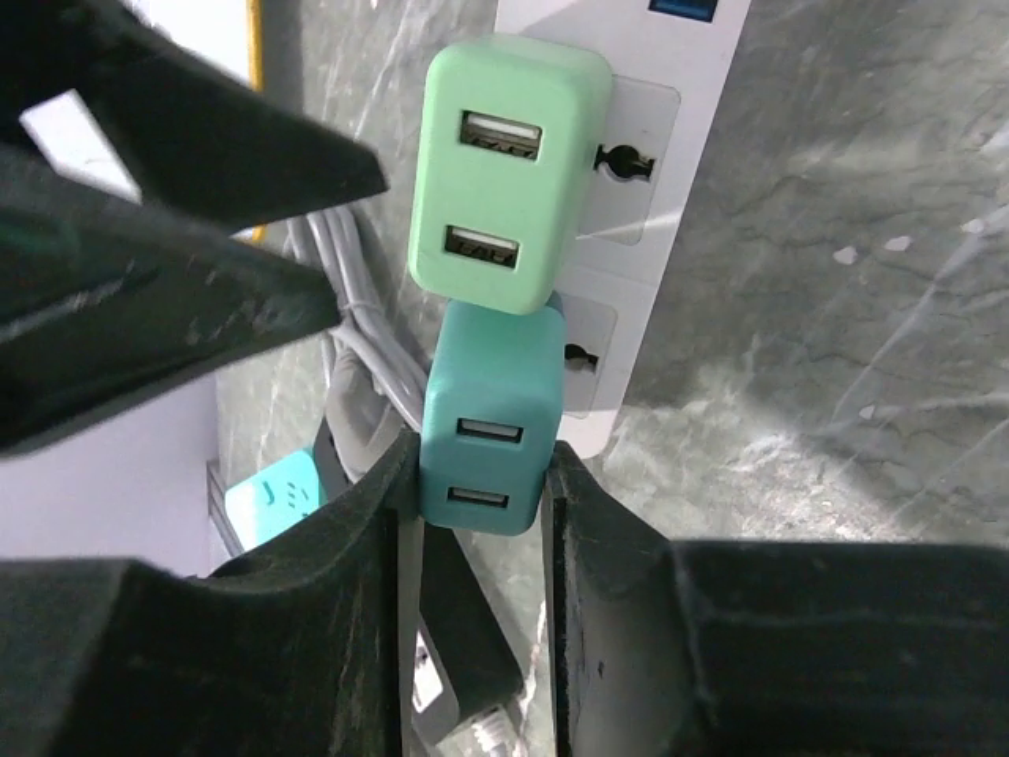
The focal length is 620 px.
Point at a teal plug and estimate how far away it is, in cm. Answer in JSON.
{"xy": [495, 385], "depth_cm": 11.8}
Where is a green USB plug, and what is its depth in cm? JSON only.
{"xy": [516, 106], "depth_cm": 10.7}
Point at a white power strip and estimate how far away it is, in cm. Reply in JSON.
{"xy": [667, 59], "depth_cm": 12.1}
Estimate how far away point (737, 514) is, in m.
0.167
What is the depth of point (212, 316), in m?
0.123
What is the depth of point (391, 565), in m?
0.104
